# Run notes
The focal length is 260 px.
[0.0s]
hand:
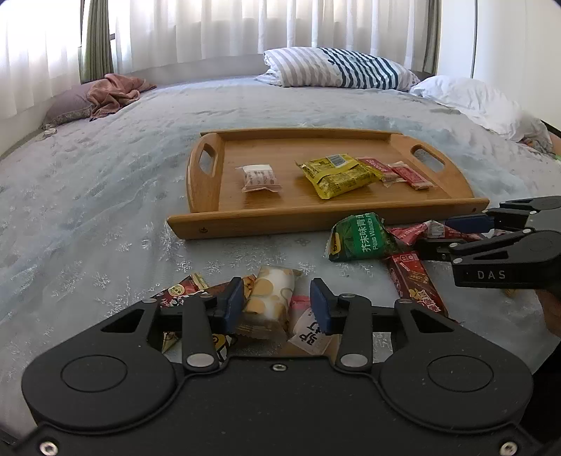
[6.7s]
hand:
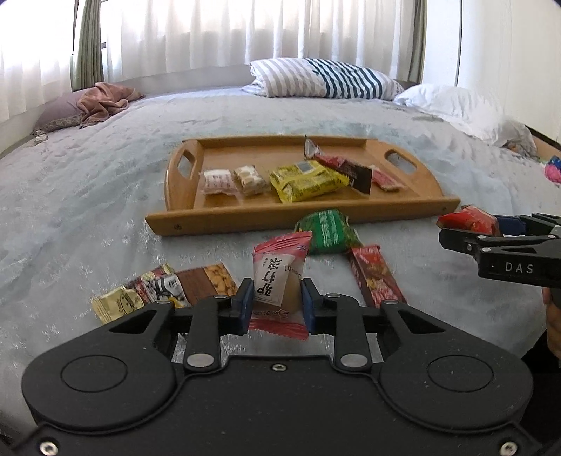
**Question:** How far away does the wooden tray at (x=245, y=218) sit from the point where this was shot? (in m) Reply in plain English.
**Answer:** The wooden tray at (x=245, y=218) is at a depth of 0.245 m.

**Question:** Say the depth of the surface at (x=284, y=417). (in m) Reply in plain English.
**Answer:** The z-distance from the camera to the surface at (x=284, y=417) is 0.042 m.

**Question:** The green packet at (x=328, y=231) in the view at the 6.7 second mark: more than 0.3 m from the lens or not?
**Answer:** No.

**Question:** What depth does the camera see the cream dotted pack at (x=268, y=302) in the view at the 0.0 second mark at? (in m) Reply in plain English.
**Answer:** The estimated depth of the cream dotted pack at (x=268, y=302) in the view at the 0.0 second mark from the camera is 0.147 m.

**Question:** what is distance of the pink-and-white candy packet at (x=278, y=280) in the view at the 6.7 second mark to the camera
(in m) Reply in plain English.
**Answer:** The picture puts the pink-and-white candy packet at (x=278, y=280) in the view at the 6.7 second mark at a depth of 0.141 m.

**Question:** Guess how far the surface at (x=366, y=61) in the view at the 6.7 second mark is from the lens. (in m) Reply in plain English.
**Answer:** Measured from the camera, the surface at (x=366, y=61) in the view at the 6.7 second mark is 1.533 m away.

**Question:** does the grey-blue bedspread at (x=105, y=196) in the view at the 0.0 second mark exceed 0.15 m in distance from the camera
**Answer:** Yes.

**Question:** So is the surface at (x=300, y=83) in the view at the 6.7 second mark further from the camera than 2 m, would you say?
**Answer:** No.

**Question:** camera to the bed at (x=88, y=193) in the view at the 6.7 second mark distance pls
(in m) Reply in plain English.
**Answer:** The depth at the bed at (x=88, y=193) in the view at the 6.7 second mark is 0.277 m.

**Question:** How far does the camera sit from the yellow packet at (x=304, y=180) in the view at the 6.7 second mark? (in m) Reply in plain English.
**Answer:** The distance between the camera and the yellow packet at (x=304, y=180) in the view at the 6.7 second mark comes out to 0.305 m.

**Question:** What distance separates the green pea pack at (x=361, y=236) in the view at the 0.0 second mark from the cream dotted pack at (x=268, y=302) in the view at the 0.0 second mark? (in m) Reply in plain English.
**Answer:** The vector from the green pea pack at (x=361, y=236) in the view at the 0.0 second mark to the cream dotted pack at (x=268, y=302) in the view at the 0.0 second mark has a length of 0.104 m.

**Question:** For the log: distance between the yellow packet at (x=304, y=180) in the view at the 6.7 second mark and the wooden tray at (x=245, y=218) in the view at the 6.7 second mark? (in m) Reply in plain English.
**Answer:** A straight line from the yellow packet at (x=304, y=180) in the view at the 6.7 second mark to the wooden tray at (x=245, y=218) in the view at the 6.7 second mark would be 0.098 m long.

